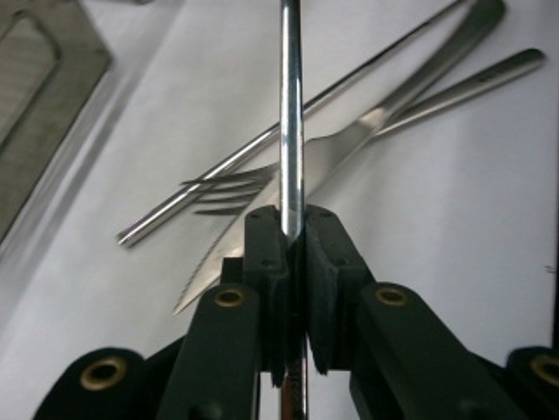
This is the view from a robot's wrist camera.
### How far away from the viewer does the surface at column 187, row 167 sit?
Maybe 7.6 inches.

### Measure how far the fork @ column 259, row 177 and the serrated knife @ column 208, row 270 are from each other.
It's about 2.2 inches.

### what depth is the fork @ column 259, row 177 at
Looks like 7.3 inches.

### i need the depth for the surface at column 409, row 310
I'd say 2.6 inches.

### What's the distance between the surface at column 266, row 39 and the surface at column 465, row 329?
My estimate is 7.2 inches.

